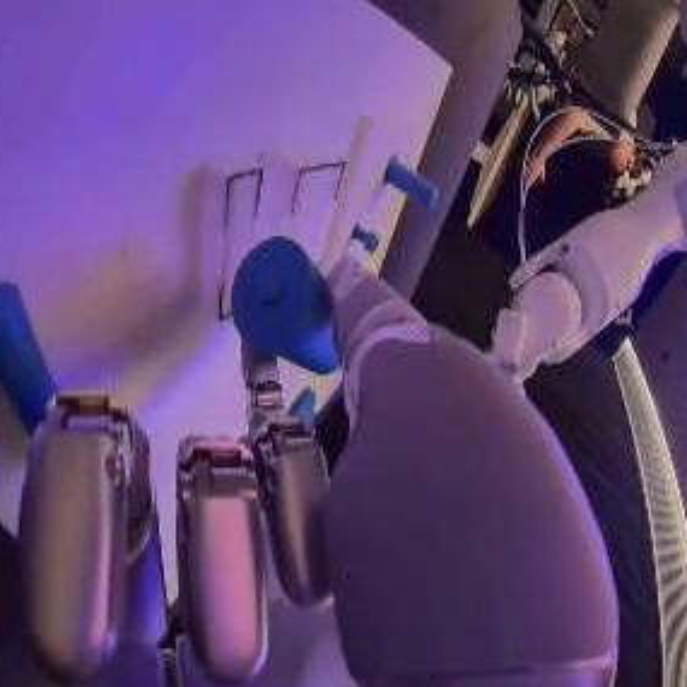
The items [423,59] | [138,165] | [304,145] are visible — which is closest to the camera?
[138,165]

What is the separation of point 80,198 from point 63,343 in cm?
3.8

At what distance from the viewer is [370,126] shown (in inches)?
7.65

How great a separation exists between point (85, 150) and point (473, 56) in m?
0.390

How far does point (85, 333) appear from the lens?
9.0 cm

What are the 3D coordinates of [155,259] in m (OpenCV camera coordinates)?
(-0.068, -0.027, 0.107)

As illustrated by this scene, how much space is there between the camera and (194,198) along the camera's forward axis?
111mm

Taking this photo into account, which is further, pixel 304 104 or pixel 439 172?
pixel 439 172

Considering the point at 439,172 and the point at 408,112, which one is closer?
the point at 408,112

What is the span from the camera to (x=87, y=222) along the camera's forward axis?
0.253ft

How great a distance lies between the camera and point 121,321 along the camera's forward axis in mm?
103

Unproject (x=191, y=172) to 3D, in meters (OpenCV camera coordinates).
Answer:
(-0.054, -0.051, 0.105)

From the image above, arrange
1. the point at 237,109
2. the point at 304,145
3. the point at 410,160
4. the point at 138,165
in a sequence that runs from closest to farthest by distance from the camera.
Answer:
the point at 138,165 < the point at 237,109 < the point at 304,145 < the point at 410,160

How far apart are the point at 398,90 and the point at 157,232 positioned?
0.588 ft

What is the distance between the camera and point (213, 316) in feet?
0.493

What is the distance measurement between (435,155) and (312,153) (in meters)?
0.265

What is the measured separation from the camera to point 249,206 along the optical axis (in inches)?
5.09

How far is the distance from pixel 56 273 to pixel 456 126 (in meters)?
0.447

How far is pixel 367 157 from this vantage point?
21.0 centimetres

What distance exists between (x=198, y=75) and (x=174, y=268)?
58mm

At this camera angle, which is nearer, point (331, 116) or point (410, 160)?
point (331, 116)

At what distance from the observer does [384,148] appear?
226mm

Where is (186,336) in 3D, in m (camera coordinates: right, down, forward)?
(-0.072, -0.004, 0.139)
